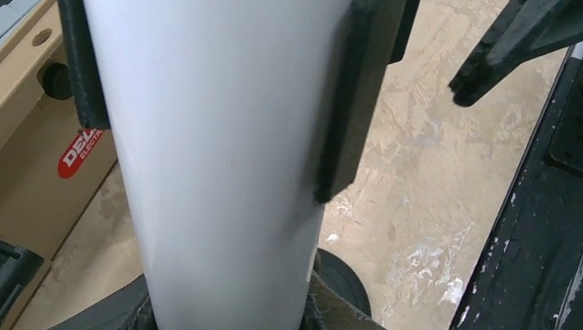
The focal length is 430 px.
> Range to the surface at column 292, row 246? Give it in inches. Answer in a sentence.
The depth of the surface at column 292, row 246 is 2.8 inches.
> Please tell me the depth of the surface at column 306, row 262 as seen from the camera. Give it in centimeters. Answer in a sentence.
Along the camera's viewing axis, the surface at column 306, row 262 is 7.8 centimeters out.
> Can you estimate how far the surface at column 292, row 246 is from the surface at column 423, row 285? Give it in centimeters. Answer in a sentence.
A string stretched from the surface at column 423, row 285 to the surface at column 292, row 246 would measure 29.7 centimeters.
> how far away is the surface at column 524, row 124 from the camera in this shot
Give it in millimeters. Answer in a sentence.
The surface at column 524, row 124 lies at roughly 410 millimeters from the camera.
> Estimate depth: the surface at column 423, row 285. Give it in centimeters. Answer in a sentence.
The surface at column 423, row 285 appears at a camera distance of 33.8 centimeters.
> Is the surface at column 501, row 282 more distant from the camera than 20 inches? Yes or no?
no
